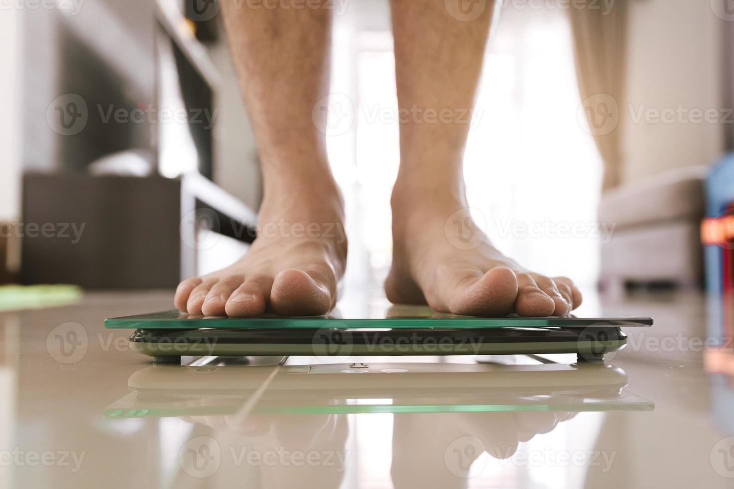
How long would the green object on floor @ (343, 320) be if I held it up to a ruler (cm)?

30.0 cm

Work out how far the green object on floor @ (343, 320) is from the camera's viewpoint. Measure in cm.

40.9 cm

